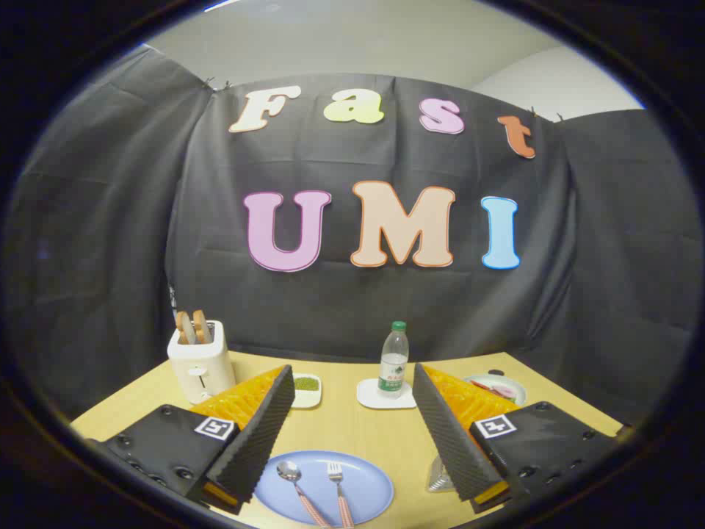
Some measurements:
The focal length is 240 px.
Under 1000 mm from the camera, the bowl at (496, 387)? yes
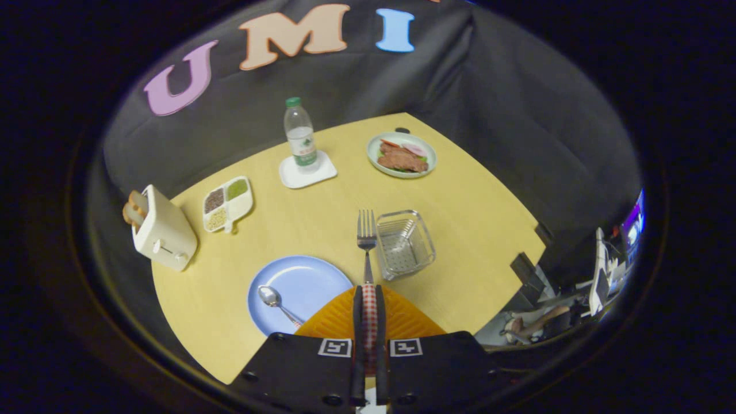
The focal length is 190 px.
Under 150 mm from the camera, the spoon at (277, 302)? no
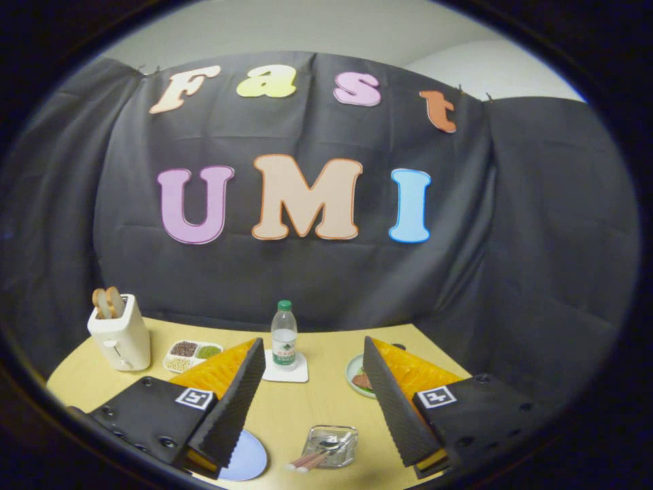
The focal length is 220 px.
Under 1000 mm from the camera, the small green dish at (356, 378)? yes
